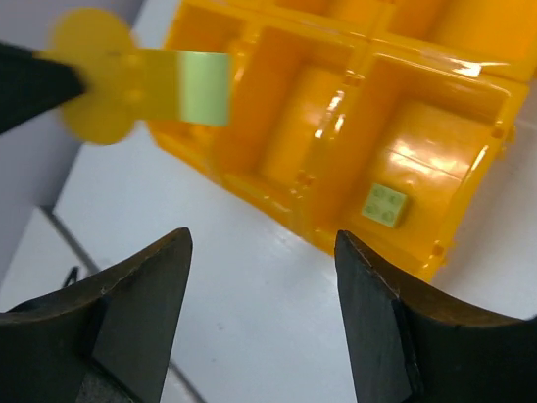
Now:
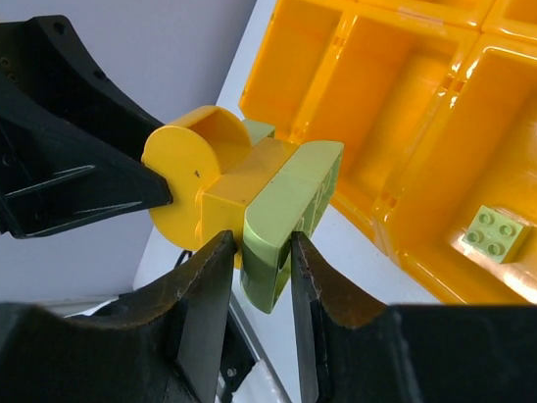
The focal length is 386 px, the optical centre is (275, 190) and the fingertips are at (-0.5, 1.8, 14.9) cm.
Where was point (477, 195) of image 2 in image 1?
[367, 176]
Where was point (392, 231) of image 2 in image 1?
[309, 210]
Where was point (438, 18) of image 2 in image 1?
[334, 29]
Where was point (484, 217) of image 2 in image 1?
[377, 191]
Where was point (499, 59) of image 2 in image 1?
[383, 63]
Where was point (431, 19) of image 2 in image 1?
[329, 30]
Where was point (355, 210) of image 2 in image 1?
[265, 198]
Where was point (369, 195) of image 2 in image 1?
[275, 187]
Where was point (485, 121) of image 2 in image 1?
[372, 114]
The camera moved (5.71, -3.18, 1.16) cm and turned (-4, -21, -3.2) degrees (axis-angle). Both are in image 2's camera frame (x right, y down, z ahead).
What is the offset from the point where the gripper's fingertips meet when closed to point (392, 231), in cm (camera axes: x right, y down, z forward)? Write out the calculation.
Match in image 1: (309, 210)
Lens distortion: small
Corrected for the turn = (309, 210) rotated by (4, 21, 3.2) degrees = (463, 190)
Parallax in x = 463 - 392 = 71 px
Pixels from centre = 463 - 275 = 188 px
Depth = (focal length · move right - pixels from centre · move ahead) / parallax = (386 · 5.71 - 188 · 1.16) / 71 = (2204.06 - 218.08) / 71 = 1985.98 / 71 = 28.0 cm
Right of the camera = (x - centre x) · depth / focal length = (392 - 275) · 28.0 / 386 = 8.5 cm
Down from the camera = (y - centre y) · depth / focal length = (231 - 190) · 28.0 / 386 = 3.0 cm
From the fingertips = (right, down, depth) - fingertips = (8.5, 3.0, 28.0) - (-0.5, 1.8, 14.9) = (9.0, 1.2, 13.1) cm
Between the fingers? no
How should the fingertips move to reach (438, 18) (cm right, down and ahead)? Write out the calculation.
Match in image 1: (334, 29)
Lens distortion: small
Corrected for the turn = (334, 29) rotated by (4, 21, 3.2) degrees = (513, -22)
Parallax in x = 513 - 438 = 75 px
Pixels from centre = 513 - 275 = 238 px
Depth = (focal length · move right - pixels from centre · move ahead) / parallax = (386 · 5.71 - 238 · 1.16) / 75 = (2204.06 - 276.08) / 75 = 1927.98 / 75 = 25.7 cm
Right of the camera ≈ 11.0 cm
Down from the camera ≈ -11.5 cm
From the fingertips = (right, down, depth) - fingertips = (11.0, -11.5, 25.7) - (-0.5, 1.8, 14.9) = (11.5, -13.3, 10.8) cm
Between the fingers? no
